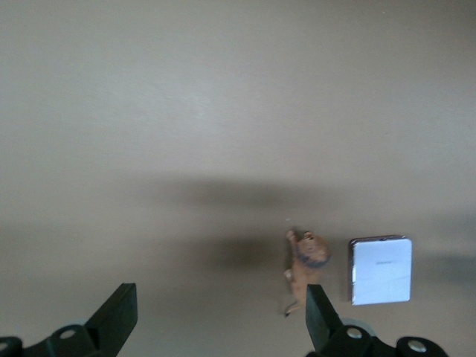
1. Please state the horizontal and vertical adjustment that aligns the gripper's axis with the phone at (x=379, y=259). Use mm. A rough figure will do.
The gripper should go 186mm to the right and 54mm down.
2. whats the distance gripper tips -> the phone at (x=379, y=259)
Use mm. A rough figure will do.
About 274mm straight-line.
